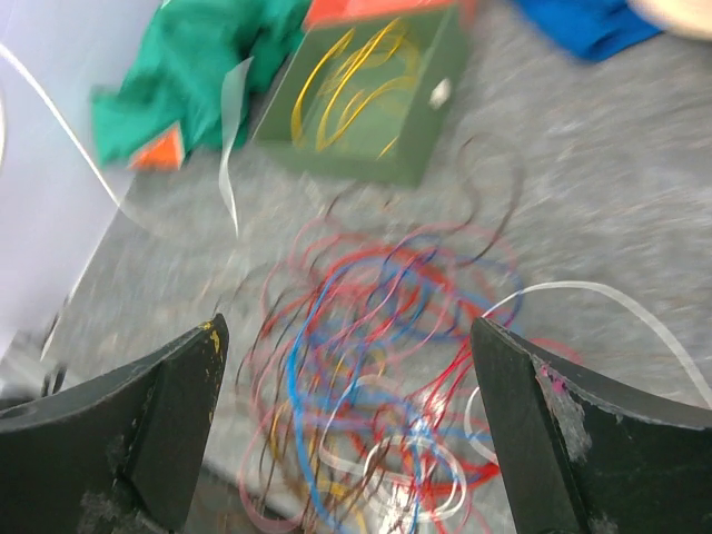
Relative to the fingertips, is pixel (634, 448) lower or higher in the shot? lower
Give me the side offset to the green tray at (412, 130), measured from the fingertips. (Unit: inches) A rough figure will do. right 2
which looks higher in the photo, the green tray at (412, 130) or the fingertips the green tray at (412, 130)
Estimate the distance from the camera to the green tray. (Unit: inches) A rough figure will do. 16
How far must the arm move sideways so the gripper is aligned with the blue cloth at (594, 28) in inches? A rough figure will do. right 9
